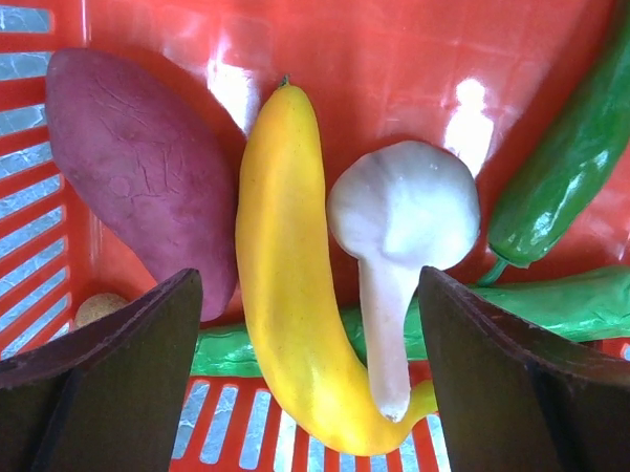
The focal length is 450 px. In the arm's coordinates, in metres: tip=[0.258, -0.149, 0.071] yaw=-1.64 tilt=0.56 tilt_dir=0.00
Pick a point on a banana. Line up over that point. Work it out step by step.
Banana: pixel (287, 284)
Going straight down, the gripper lands at: (310, 261)
Offset right in the picture ≈ -0.007 m
Offset up in the picture ≈ -0.008 m
Picture right, in the arm's axes = (cos(yaw), sin(yaw)) = (cos(-1.64), sin(-1.64)) = (-0.069, -0.998)
Picture up, in the arm's axes = (-sin(yaw), cos(yaw)) = (0.998, -0.069)
Move = offset right × picture right + offset up × picture up = -0.007 × (-0.069, -0.998) + (-0.008) × (0.998, -0.069) = (-0.008, 0.008) m
Target = tip + move = (0.258, -0.149) + (-0.008, 0.008) = (0.250, -0.141) m
Distance to move = √((-0.008)² + 0.008²) = 0.011 m
Lined up already (within 0.02 m)? 0.011 < 0.02, so yes
